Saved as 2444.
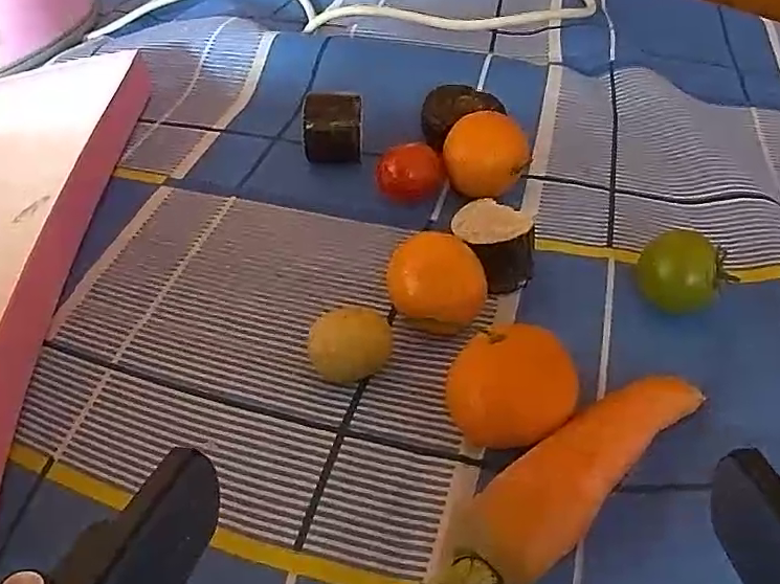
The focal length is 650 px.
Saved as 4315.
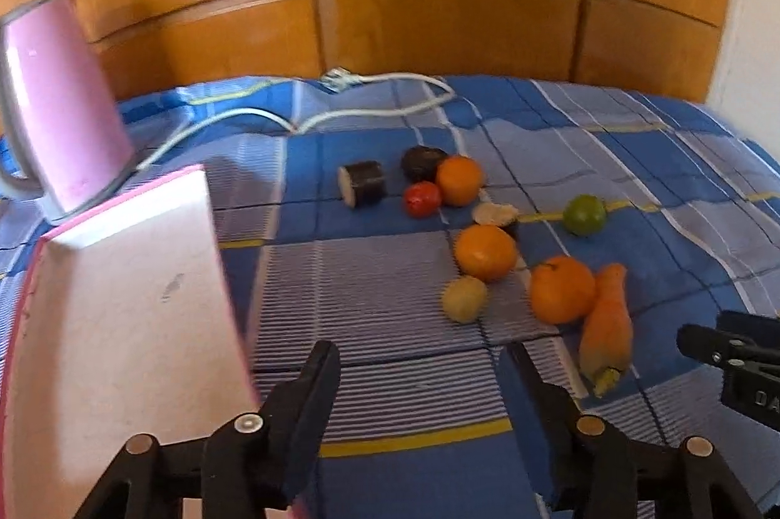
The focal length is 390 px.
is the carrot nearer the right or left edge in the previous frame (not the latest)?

Right.

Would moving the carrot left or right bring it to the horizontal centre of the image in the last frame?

Left.

